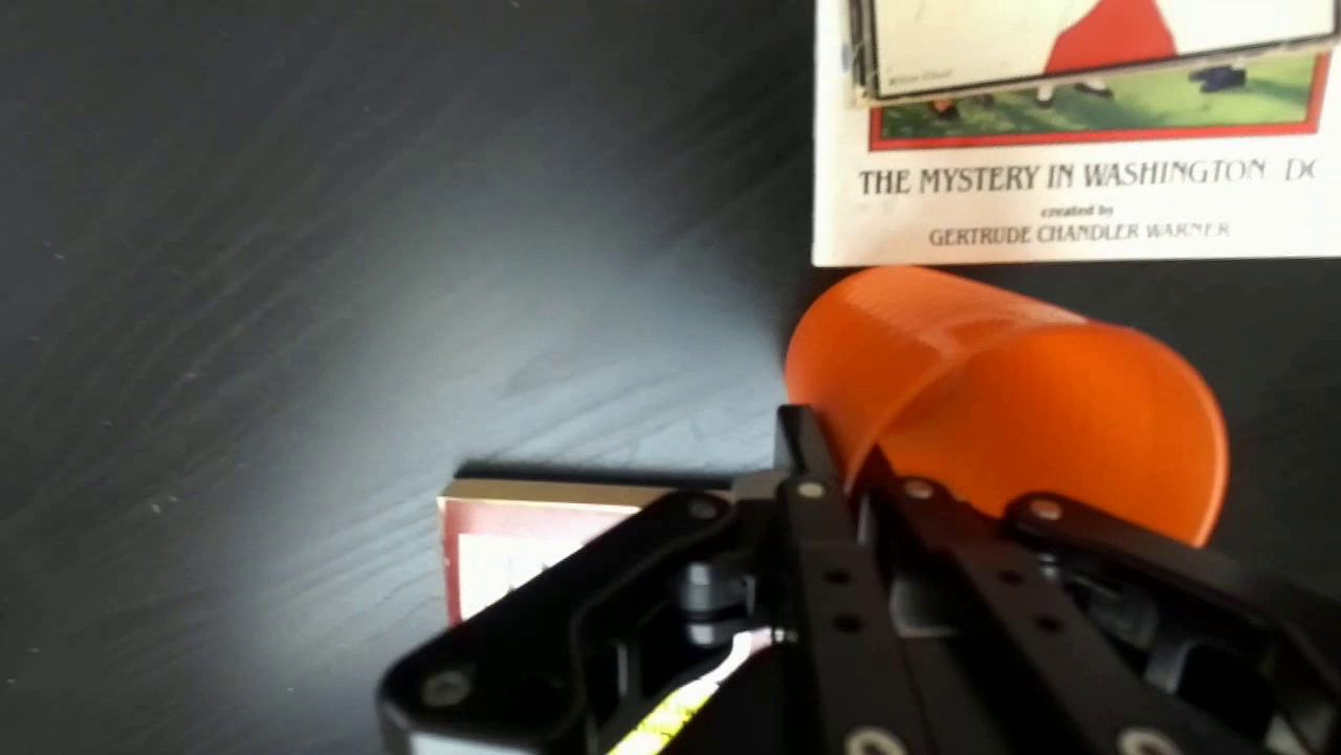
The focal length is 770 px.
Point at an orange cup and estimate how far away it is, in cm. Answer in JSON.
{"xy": [1021, 398], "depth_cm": 21.1}
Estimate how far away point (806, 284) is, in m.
0.223
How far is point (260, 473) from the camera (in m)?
0.252
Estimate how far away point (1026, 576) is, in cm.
9.7
